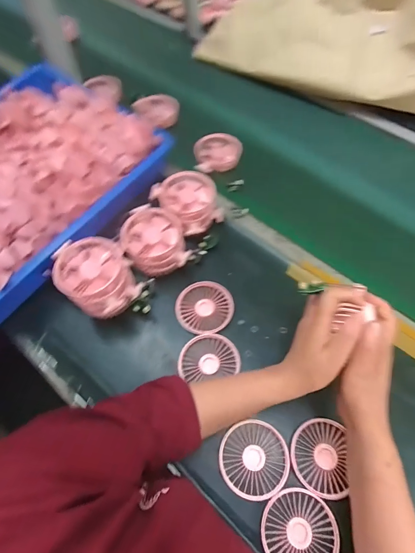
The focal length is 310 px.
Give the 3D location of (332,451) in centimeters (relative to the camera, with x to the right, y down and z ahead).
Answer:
(16.3, 23.0, 40.6)

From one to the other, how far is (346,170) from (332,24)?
43.2 centimetres

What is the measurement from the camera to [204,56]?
33.31 inches

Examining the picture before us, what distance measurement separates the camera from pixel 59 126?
20.22 inches

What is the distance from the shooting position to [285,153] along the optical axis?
0.689 m

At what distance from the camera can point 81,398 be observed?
0.453 meters

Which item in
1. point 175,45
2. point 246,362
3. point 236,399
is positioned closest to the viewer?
point 236,399

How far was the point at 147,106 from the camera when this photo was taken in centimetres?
69.9

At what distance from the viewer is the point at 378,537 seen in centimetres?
31.0

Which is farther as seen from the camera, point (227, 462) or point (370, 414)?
point (227, 462)

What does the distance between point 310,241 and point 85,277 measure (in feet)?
1.689

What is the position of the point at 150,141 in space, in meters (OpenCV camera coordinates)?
(-0.105, -0.251, 0.574)

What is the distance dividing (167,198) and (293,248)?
239 millimetres

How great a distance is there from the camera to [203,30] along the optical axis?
90.6 cm

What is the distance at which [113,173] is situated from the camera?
21.47 inches

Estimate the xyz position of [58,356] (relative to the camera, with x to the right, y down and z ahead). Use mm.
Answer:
(-225, 120, 465)

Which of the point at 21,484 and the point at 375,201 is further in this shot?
the point at 375,201

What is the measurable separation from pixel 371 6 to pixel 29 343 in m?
1.058

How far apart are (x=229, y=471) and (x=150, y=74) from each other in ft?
2.852

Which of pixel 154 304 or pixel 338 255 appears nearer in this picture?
pixel 154 304

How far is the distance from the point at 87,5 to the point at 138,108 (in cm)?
56.8

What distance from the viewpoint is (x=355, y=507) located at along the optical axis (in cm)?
33.6

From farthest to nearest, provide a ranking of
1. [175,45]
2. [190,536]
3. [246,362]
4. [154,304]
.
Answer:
[175,45], [154,304], [246,362], [190,536]
